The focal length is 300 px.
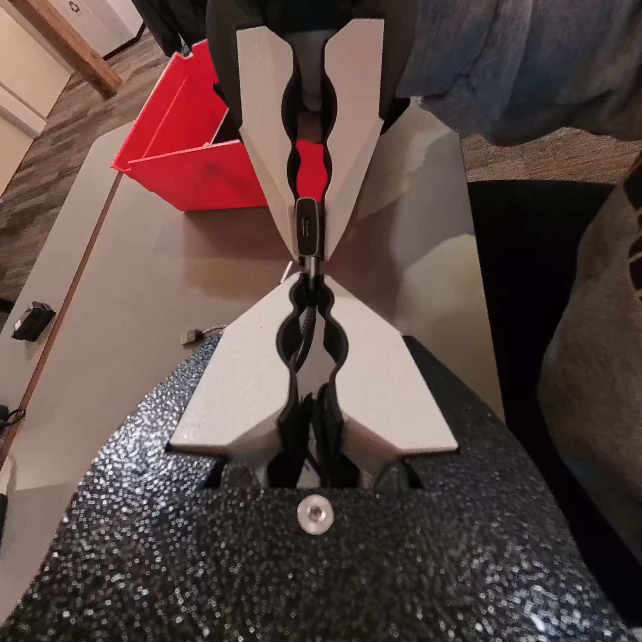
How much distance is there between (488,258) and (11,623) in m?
0.432

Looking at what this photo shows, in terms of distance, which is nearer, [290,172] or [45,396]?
[290,172]

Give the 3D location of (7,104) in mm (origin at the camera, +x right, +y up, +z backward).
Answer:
(-3353, 2323, -2948)

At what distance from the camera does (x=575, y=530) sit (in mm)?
256

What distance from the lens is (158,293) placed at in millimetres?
393

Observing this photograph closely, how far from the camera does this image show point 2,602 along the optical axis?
0.312m

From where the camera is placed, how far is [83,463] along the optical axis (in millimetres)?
337

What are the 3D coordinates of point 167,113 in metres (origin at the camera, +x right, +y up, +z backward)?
(-0.217, 0.296, -0.398)

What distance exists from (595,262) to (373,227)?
0.191m

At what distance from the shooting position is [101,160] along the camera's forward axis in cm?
61.7

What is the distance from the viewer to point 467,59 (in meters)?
0.201

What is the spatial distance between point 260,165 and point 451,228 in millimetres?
205

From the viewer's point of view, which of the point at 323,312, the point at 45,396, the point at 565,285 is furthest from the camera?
the point at 45,396

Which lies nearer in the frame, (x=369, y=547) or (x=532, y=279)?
(x=369, y=547)

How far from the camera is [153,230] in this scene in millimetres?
448

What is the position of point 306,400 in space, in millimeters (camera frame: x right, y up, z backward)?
(-13, -67, -260)

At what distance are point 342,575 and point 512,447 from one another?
0.045 metres

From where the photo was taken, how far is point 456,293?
0.251 meters

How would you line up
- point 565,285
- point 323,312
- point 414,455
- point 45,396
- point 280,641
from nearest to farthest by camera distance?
point 280,641
point 414,455
point 323,312
point 565,285
point 45,396

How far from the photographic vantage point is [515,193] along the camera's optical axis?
15.01 inches

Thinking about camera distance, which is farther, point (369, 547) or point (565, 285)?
point (565, 285)

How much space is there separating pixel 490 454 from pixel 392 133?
14.57 inches
